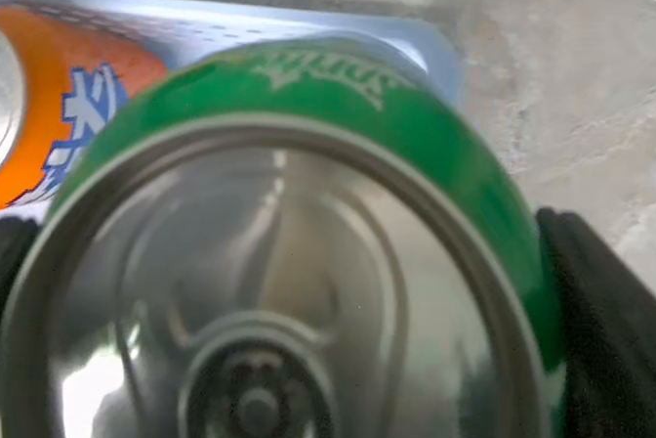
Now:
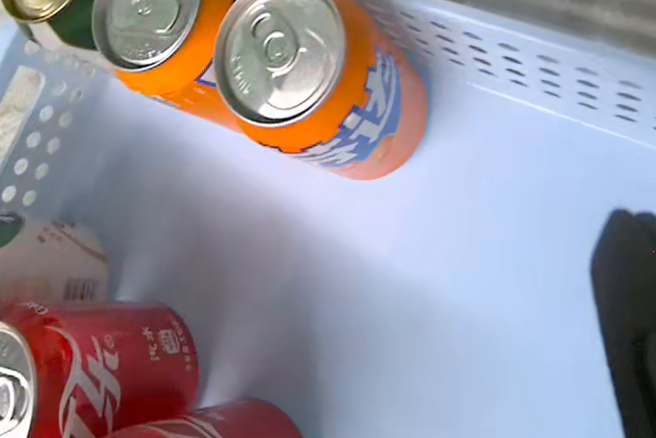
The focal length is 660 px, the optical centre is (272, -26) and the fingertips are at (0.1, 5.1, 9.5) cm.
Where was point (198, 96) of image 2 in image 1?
out of view
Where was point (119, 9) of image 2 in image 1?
out of view
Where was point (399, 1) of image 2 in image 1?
[96, 6]
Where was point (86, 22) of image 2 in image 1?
out of view
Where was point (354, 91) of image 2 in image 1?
[51, 125]
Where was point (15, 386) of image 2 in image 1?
out of view
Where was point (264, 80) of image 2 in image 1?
out of view
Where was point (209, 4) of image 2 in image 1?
out of view
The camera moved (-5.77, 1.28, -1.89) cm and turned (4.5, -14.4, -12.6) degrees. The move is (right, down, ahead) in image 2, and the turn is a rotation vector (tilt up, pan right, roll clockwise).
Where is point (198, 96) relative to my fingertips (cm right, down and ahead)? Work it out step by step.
Same point in image 1: out of view, so can't triangulate
Depth ≈ 27.8 cm
Right of the camera ≈ -3.1 cm
Down from the camera ≈ 4.8 cm
Offset = (right, down, depth) - fingertips = (-3.1, 4.8, 27.8) - (0.1, 5.1, 9.5) = (-3.2, -0.3, 18.3) cm
Is that point where the fingertips would close? no
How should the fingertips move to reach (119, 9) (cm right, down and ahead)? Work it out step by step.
Same point in image 1: out of view, so can't triangulate
Depth ≈ 28.8 cm
Right of the camera = (x - centre x) × depth / focal length = (119 - 272) × 28.8 / 660 = -6.7 cm
Down from the camera = (y - centre y) × depth / focal length = (9 - (-26)) × 28.8 / 660 = 1.5 cm
Offset = (right, down, depth) - fingertips = (-6.7, 1.5, 28.8) - (0.1, 5.1, 9.5) = (-6.8, -3.6, 19.3) cm
Is that point where the fingertips would close? no
